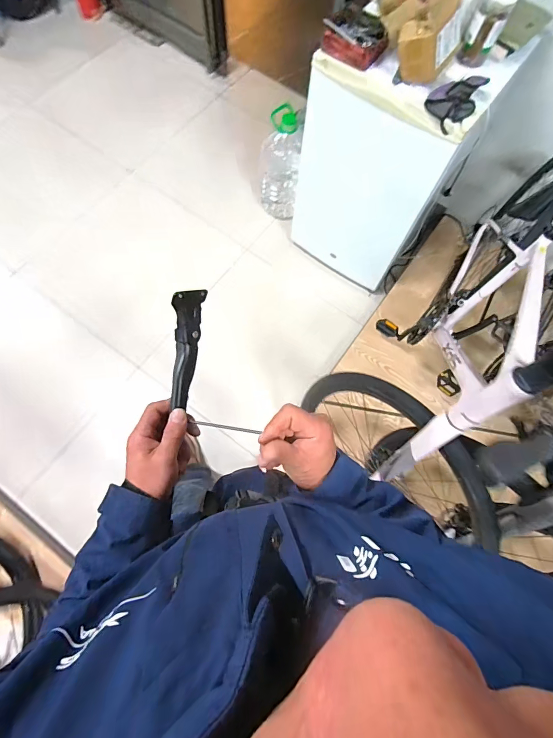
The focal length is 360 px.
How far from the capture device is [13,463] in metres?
1.41

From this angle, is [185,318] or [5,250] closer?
[185,318]

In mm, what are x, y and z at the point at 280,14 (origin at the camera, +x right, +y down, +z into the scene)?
(19, -1767, 1807)

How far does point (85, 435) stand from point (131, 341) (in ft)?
1.42

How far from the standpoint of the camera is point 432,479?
1035mm

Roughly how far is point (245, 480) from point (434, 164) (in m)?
1.27

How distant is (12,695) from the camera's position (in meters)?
0.23

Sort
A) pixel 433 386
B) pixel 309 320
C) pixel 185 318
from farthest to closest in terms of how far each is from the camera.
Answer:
pixel 309 320, pixel 433 386, pixel 185 318

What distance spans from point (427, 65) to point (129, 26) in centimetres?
198.2

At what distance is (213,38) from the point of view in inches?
71.49

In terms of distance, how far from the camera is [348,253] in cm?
159.7

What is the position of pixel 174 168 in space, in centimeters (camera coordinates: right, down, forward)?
(-50.0, -98.2, 177.8)

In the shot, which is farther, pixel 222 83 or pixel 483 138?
pixel 222 83

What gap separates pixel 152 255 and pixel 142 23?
146.3cm

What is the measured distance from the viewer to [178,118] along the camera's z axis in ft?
6.00

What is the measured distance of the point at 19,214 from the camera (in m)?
1.68

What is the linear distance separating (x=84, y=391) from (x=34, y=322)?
436 millimetres

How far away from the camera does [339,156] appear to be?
1.32 meters

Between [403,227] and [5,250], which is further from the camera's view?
[5,250]

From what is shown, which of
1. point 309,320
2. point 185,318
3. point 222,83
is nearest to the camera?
point 185,318

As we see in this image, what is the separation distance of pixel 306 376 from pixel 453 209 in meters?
1.03

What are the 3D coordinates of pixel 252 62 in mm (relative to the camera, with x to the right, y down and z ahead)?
(-133, -1683, 1990)

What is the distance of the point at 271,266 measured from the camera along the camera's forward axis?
65.78 inches
